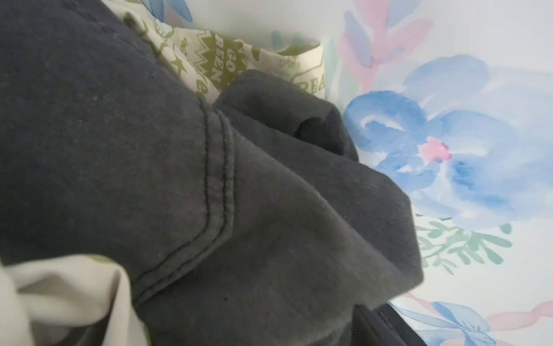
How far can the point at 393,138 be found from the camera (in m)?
0.244

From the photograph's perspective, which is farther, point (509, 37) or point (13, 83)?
point (509, 37)

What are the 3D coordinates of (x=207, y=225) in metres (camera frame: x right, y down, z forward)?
(-0.024, 0.017, 0.099)

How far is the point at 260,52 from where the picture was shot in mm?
210

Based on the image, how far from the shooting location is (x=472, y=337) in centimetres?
43.4

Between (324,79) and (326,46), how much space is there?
2.5cm

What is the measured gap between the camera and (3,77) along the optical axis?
0.229ft

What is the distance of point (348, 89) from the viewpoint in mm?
226

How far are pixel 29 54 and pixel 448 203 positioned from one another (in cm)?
29.5

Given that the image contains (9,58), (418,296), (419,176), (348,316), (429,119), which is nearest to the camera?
(9,58)

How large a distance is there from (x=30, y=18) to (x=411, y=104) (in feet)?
0.707

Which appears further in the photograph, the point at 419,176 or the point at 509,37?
the point at 419,176

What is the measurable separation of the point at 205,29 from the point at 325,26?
10.4 centimetres

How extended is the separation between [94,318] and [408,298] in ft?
1.433

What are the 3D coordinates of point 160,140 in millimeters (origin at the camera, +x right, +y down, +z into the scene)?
(-40, -10, 93)

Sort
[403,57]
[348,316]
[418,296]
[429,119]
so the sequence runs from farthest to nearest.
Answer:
[418,296] > [429,119] > [403,57] > [348,316]

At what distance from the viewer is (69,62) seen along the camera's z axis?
3.12 inches

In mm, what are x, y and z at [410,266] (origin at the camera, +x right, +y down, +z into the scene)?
(62, 41, 156)

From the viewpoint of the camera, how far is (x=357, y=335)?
9.7 centimetres

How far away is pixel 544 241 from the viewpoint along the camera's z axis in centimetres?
25.9

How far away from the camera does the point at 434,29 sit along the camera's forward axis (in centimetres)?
17.4

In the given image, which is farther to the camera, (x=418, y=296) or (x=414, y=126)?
(x=418, y=296)

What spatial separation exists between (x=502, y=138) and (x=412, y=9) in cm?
9.9
